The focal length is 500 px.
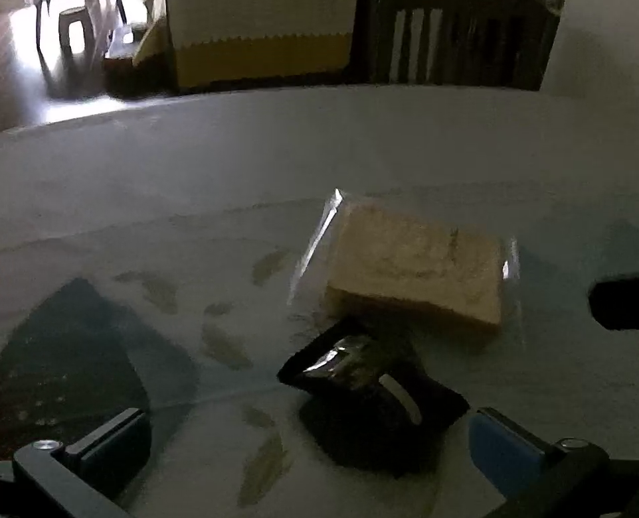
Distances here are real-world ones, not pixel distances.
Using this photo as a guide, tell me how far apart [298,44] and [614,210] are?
1583 millimetres

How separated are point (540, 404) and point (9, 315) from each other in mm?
314

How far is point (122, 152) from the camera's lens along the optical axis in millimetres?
388

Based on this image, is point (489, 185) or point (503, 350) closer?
point (503, 350)

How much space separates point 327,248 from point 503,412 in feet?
0.438

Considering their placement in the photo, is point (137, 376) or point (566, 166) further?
point (566, 166)

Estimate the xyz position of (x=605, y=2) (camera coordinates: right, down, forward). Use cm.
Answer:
(60.4, -55.7, 83.1)

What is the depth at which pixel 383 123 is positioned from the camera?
1.470 feet

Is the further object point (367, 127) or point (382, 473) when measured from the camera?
point (367, 127)

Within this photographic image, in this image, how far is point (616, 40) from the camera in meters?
0.836

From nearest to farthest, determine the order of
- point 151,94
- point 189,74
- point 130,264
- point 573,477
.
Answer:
1. point 573,477
2. point 130,264
3. point 189,74
4. point 151,94

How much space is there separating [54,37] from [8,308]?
3.359 metres

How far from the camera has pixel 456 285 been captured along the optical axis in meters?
0.272

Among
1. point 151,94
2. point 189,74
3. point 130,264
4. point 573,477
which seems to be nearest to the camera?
point 573,477

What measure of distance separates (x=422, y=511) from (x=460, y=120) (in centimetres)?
38.0

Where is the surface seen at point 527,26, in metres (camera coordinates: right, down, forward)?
(0.487, -0.556, 1.011)

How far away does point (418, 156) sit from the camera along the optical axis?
0.411 metres

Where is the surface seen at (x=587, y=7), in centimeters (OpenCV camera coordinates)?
(58.7, -56.6, 88.3)

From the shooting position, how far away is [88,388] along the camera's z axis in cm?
23.3

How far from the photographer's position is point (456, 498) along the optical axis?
0.205 metres

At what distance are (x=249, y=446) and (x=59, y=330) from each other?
132mm

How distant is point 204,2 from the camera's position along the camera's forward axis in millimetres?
1532

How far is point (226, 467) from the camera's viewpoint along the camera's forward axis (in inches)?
8.30
